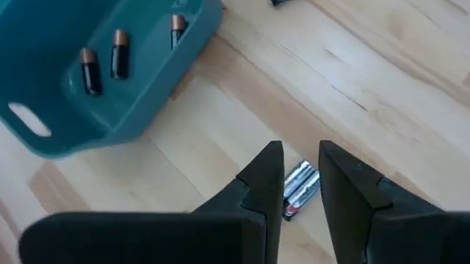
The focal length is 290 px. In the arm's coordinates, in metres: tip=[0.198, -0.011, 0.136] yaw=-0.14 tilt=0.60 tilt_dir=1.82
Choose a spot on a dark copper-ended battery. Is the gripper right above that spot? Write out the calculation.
Dark copper-ended battery: pixel (179, 21)
Where the gripper would land: (326, 159)
Error right in the image ≈ -0.136 m
Error up in the image ≈ 0.133 m
Image right, in the arm's axes = (cos(yaw), sin(yaw)) = (cos(-0.14), sin(-0.14)) = (0.990, -0.140)
Image up, in the arm's axes = (-sin(yaw), cos(yaw)) = (0.140, 0.990)
Move = error right × image right + error up × image up = -0.136 × (0.990, -0.140) + 0.133 × (0.140, 0.990) = (-0.116, 0.151) m
New position = tip + move = (0.198, -0.011) + (-0.116, 0.151) = (0.082, 0.140) m
Length of the move = √((-0.116)² + 0.151²) = 0.190 m
Lined up (within 0.02 m)? 0.190 ≥ 0.02, so no
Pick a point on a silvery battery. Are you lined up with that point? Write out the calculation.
Silvery battery: pixel (308, 189)
Where the gripper would land: (326, 159)
Error right in the image ≈ -0.016 m
Error up in the image ≈ -0.023 m
Image right, in the arm's axes = (cos(yaw), sin(yaw)) = (cos(-0.14), sin(-0.14)) = (0.990, -0.140)
Image up, in the arm's axes = (-sin(yaw), cos(yaw)) = (0.140, 0.990)
Move = error right × image right + error up × image up = -0.016 × (0.990, -0.140) + (-0.023) × (0.140, 0.990) = (-0.019, -0.021) m
New position = tip + move = (0.198, -0.011) + (-0.019, -0.021) = (0.179, -0.032) m
Length of the move = √((-0.019)² + (-0.021)²) = 0.028 m
Lined up (within 0.02 m)? 0.028 ≥ 0.02, so no
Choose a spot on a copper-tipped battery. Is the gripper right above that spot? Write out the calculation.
Copper-tipped battery: pixel (89, 63)
Where the gripper would land: (326, 159)
Error right in the image ≈ -0.237 m
Error up in the image ≈ 0.098 m
Image right, in the arm's axes = (cos(yaw), sin(yaw)) = (cos(-0.14), sin(-0.14)) = (0.990, -0.140)
Image up, in the arm's axes = (-sin(yaw), cos(yaw)) = (0.140, 0.990)
Move = error right × image right + error up × image up = -0.237 × (0.990, -0.140) + 0.098 × (0.140, 0.990) = (-0.221, 0.130) m
New position = tip + move = (0.198, -0.011) + (-0.221, 0.130) = (-0.023, 0.119) m
Length of the move = √((-0.221)² + 0.130²) = 0.256 m
Lined up (within 0.02 m)? 0.256 ≥ 0.02, so no
